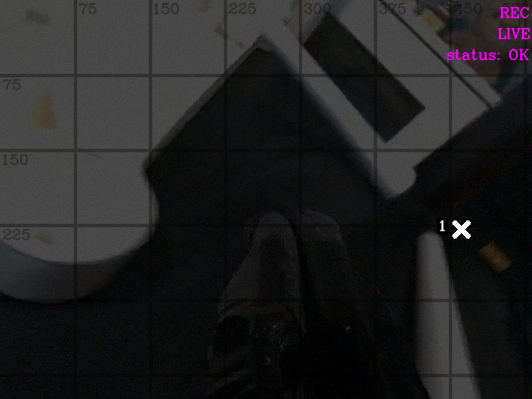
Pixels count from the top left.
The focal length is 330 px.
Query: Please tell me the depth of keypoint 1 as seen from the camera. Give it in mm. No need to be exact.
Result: 627 mm
